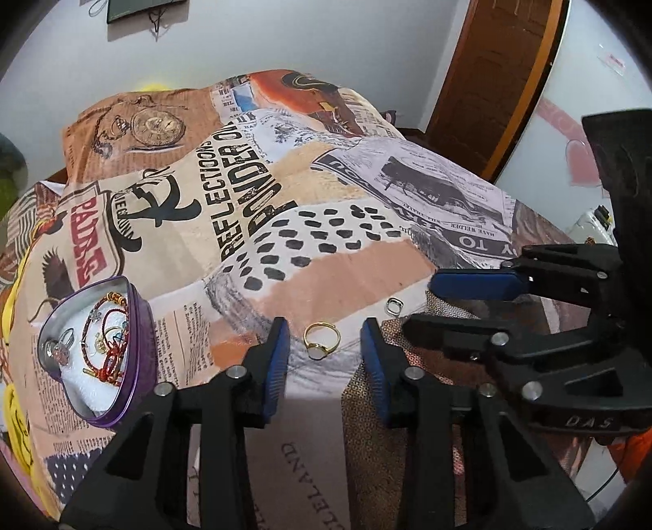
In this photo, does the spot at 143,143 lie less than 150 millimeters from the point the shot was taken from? Nope
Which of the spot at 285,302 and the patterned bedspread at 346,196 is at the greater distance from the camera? The patterned bedspread at 346,196
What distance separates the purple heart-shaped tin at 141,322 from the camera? About 125 millimeters
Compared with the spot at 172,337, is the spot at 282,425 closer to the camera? Yep
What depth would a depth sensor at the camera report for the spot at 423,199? About 253 millimeters
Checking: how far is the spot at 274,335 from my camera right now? About 102 millimeters
